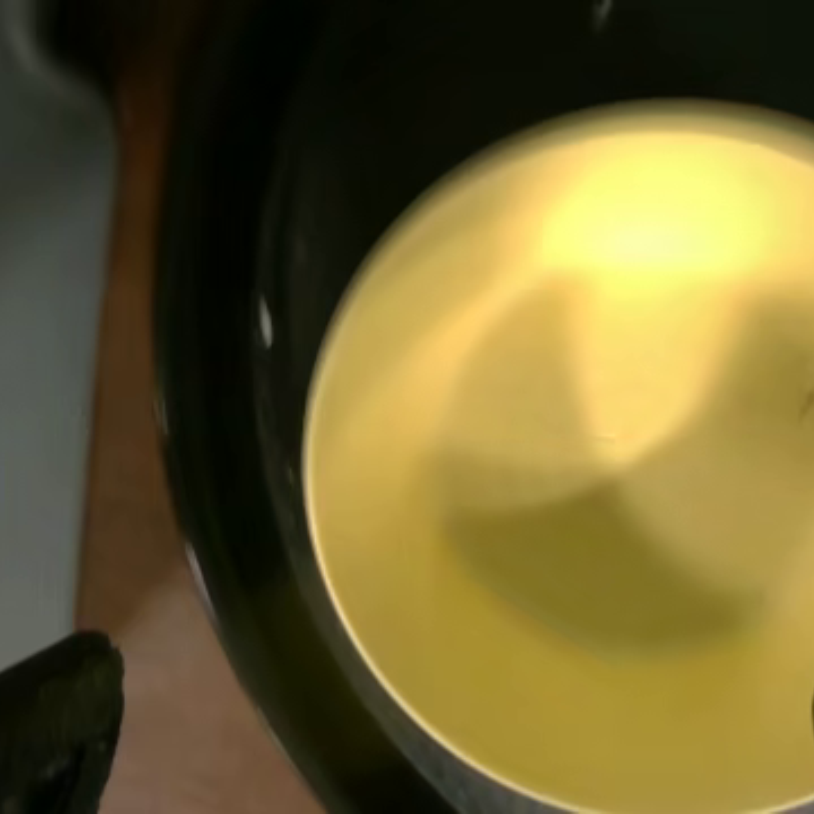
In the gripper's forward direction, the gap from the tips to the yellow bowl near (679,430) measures 8.1 centimetres.
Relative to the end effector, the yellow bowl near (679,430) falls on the right.
